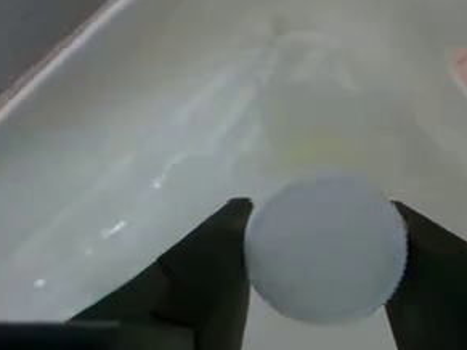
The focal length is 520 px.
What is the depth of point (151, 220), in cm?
16.2
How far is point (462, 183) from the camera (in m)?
0.158
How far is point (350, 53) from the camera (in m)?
0.155
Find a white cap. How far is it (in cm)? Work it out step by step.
Location: (324, 249)
Endpoints: (244, 249), (406, 249)
Size in pixels = 406 - 244 = 162 px
Actual size ~ 2.6 cm
Distance from the camera = focal length * actual size / size in pixels = 520 * 2.6 / 162 = 8.3 cm
